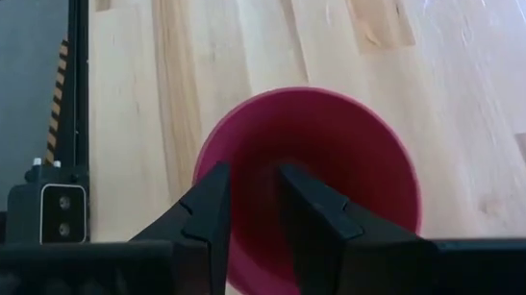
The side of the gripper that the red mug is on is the right.
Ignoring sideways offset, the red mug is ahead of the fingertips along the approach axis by 3.2 cm.
